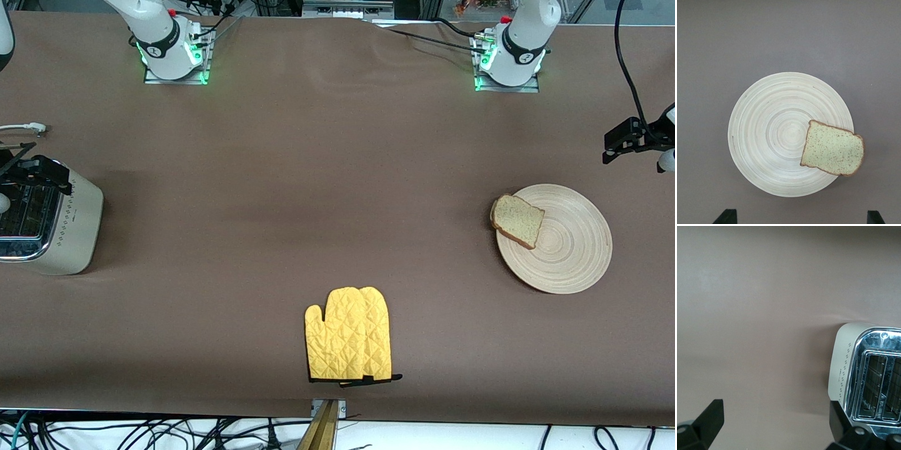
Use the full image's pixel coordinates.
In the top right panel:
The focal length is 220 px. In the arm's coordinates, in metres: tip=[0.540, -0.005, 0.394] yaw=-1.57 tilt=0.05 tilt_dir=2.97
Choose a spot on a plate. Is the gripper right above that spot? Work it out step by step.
Plate: pixel (770, 135)
Where the gripper would land: (814, 136)
Gap right in the picture ≈ -0.109 m
Gap up in the picture ≈ 0.000 m
Picture right, in the arm's axes = (cos(yaw), sin(yaw)) = (cos(-1.57), sin(-1.57)) = (0.001, -1.000)
Picture up, in the arm's axes = (-sin(yaw), cos(yaw)) = (1.000, 0.001)
Move = gap right × picture right + gap up × picture up = -0.109 × (0.001, -1.000) + 0.000 × (1.000, 0.001) = (0.000, 0.109) m
New position = tip + move = (0.540, -0.005) + (0.000, 0.109) = (0.540, 0.104) m
Distance to move = √(0.000² + 0.109²) = 0.109 m
Lined up (within 0.02 m)? 0.109 ≥ 0.02, so no
